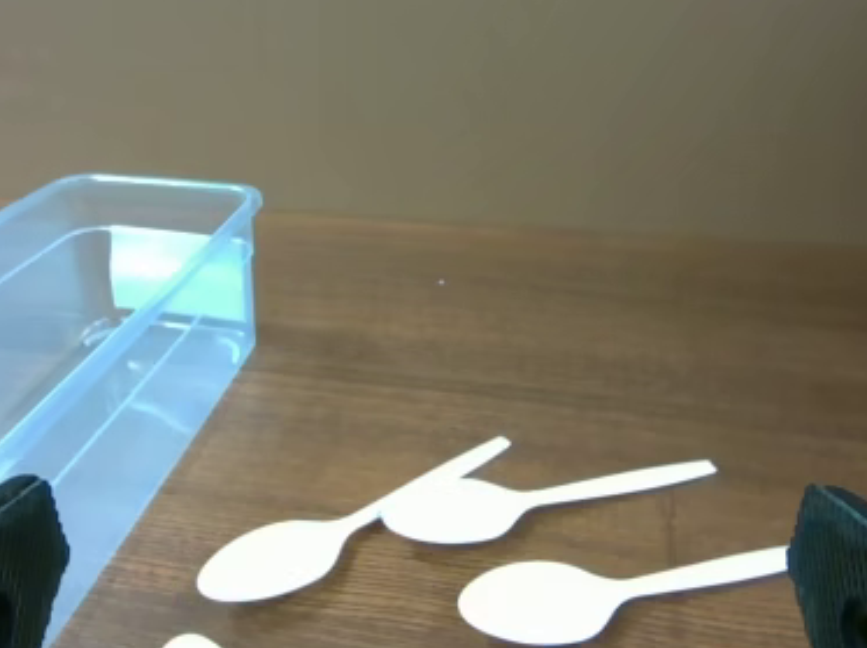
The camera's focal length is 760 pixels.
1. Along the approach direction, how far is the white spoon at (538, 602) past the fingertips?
Close to 5.4 in.
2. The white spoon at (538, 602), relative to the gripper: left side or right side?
Right, as far as I can tell.
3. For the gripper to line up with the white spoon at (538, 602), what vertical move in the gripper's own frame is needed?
Approximately 7.1 in down.
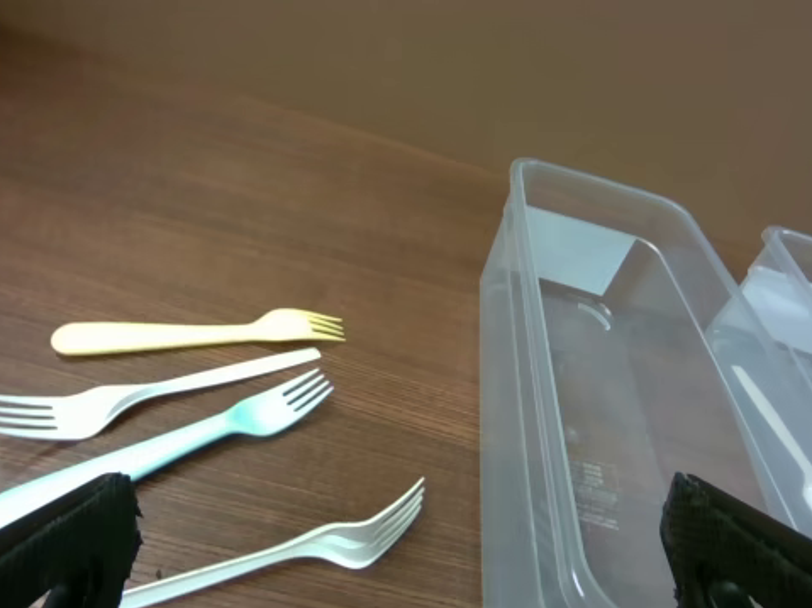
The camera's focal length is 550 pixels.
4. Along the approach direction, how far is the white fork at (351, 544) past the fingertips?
Close to 4.0 in.
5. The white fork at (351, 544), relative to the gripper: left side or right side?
Left, as far as I can tell.
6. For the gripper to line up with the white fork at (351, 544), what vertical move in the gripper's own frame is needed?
Approximately 5.1 in down.
